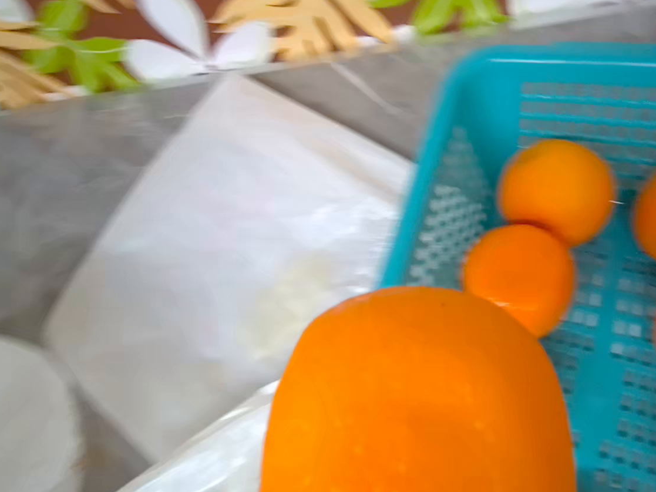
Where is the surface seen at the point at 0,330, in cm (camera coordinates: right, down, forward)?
(-35.2, 8.9, 51.1)

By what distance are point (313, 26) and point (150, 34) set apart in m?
0.21

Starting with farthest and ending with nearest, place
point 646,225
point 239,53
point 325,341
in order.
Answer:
point 239,53 > point 646,225 > point 325,341

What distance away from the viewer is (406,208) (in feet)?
0.76

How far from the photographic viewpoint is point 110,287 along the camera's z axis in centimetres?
44.5

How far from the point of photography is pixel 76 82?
2.189 ft

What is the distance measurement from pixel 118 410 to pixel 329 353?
1.292 feet

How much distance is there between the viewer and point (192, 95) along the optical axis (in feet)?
1.81

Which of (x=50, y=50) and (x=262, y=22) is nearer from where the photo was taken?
(x=262, y=22)

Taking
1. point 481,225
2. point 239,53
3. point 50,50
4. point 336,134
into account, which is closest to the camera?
point 481,225

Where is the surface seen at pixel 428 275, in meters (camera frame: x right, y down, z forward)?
(0.065, 0.017, 0.243)

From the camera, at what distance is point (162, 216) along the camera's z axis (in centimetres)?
44.8

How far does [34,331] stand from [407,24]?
513 millimetres

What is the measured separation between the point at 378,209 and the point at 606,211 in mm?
174

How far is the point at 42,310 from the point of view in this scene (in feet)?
1.63

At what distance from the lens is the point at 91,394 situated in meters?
0.41

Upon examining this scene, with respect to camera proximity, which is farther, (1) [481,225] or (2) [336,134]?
(2) [336,134]

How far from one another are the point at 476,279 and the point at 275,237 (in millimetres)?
203

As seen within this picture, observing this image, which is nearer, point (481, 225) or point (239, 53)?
point (481, 225)

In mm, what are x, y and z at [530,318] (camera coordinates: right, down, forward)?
(126, 42, 225)

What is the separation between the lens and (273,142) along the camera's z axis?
0.41m

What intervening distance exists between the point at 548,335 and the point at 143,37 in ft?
1.89

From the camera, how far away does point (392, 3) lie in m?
0.44
